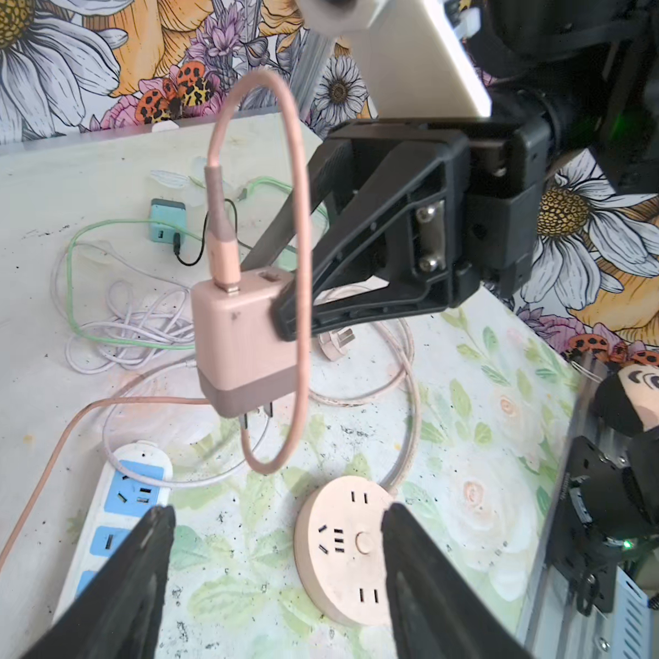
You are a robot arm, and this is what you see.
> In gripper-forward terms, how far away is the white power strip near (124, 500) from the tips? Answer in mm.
Around 121 millimetres forward.
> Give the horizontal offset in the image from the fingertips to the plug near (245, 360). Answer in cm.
About 1.1 centimetres to the left.
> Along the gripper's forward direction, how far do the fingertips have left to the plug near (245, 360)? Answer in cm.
I'd say 5.2 centimetres.
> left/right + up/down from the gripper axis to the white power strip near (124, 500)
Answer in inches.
The gripper should go 4.2 inches to the left and 5.5 inches down.
